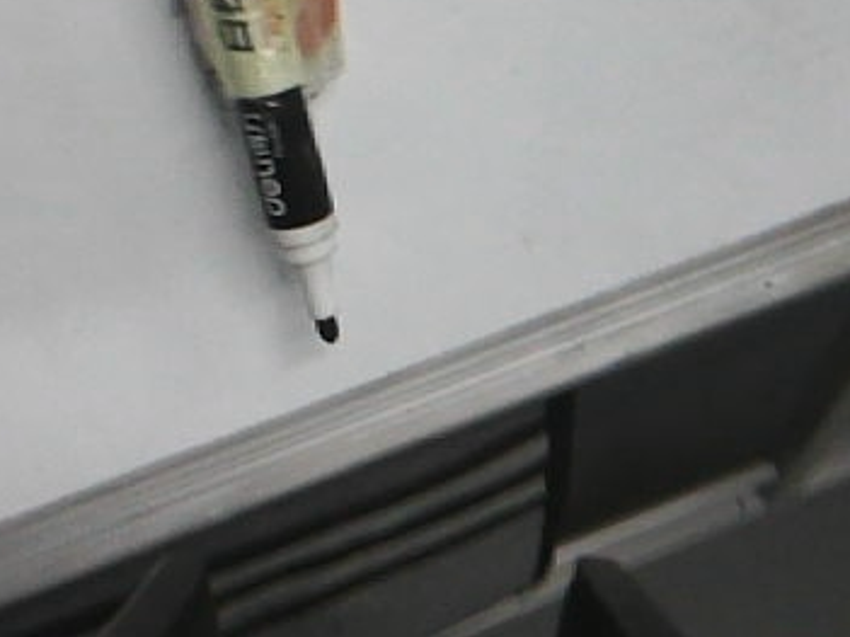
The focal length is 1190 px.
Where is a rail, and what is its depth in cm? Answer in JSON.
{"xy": [606, 323], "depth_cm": 29.5}
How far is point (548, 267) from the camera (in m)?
0.287
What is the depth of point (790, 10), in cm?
27.7
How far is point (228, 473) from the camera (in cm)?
28.5
